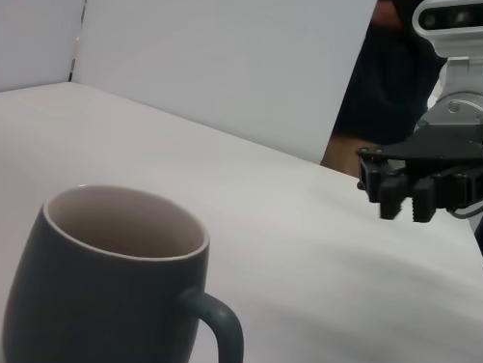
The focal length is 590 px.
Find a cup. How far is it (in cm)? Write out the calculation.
Pixel: (109, 299)
Edges: (13, 281), (204, 281)
Size in pixels = 204 - 13 = 191 px
Real size ~ 8.5 cm
Depth = focal length * real size / size in pixels = 590 * 8.5 / 191 = 26.3 cm
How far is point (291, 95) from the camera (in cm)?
82.1
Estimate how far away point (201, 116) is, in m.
0.865
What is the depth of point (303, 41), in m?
0.801
